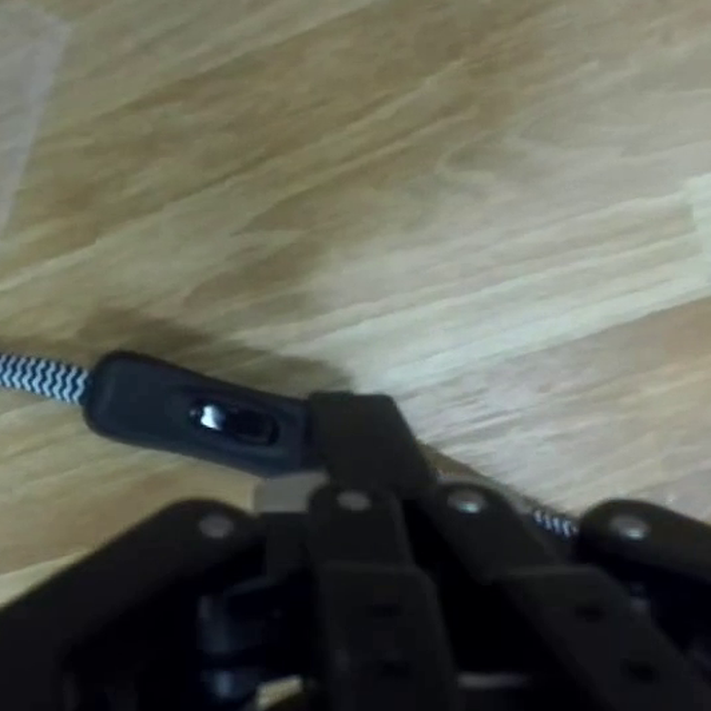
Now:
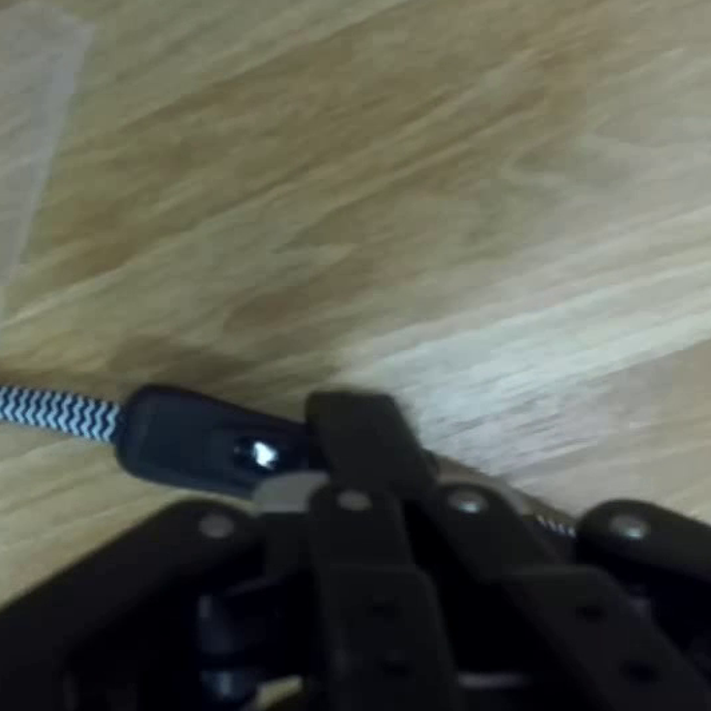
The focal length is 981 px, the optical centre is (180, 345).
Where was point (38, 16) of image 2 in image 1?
[21, 15]
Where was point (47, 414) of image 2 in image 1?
[22, 378]
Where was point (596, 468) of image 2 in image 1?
[518, 438]
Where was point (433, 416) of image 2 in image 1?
[373, 388]
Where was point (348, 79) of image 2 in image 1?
[300, 80]
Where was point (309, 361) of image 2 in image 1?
[261, 335]
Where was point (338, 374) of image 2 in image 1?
[287, 347]
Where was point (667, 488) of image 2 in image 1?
[581, 458]
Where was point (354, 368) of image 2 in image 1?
[302, 341]
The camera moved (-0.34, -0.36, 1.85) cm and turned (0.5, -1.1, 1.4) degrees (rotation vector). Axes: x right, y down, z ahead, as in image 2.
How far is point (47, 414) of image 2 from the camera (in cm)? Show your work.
Same point in image 1: (22, 378)
Lens distortion: small
Corrected for the turn = (22, 378) rotated by (-0.5, 1.1, -1.4) degrees = (42, 390)
Shift in y = 390 − 414 = -24 px
Pixels from centre = 390 − 345 = 45 px
Depth = (focal length × move down − pixels from centre × move ahead) / shift = (981 × (-0.36) − 45 × 1.85) / (-24) = (-353.16 − 83.25) / (-24) = -436.41 / (-24) = 18.2 cm
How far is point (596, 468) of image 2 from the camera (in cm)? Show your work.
Same point in image 1: (518, 438)
Lens distortion: small
Corrected for the turn = (518, 438) rotated by (-0.5, 1.1, -1.4) degrees = (542, 439)
Shift in x = 542 − 596 = -54 px
Pixels from centre = 542 − 180 = 362 px
Depth = (focal length × move right − pixels from centre × move ahead) / shift = (981 × (-0.34) − 362 × 1.85) / (-54) = (-333.54 − 669.7) / (-54) = -1003.24 / (-54) = 18.6 cm
